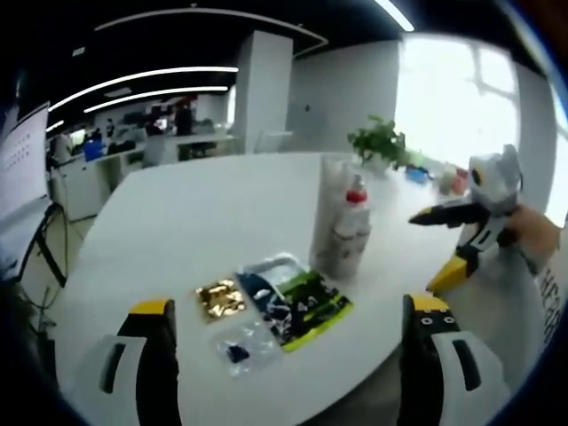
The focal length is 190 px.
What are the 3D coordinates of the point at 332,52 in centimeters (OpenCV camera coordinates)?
(76.8, -277.2, 233.7)

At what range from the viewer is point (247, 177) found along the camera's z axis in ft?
2.417

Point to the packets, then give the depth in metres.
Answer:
(293, 302), 0.242 metres

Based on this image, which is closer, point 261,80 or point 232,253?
point 232,253

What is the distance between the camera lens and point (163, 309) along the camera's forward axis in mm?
76

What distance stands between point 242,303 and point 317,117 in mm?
3355

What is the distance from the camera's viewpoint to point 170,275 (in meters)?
0.255

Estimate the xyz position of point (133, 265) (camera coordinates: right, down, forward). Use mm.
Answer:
(-286, 99, 250)

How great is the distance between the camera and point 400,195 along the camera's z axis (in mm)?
710

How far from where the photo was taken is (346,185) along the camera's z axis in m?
0.258

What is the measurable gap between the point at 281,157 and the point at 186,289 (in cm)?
107.6

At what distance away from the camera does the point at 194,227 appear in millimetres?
388

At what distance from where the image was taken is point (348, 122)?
2.588 m

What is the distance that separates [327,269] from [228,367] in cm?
20.9

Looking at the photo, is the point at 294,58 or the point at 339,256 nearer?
the point at 339,256

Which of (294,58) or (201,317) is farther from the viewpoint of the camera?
(294,58)

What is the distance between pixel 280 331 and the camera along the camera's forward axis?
199mm

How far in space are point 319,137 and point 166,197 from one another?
9.908ft
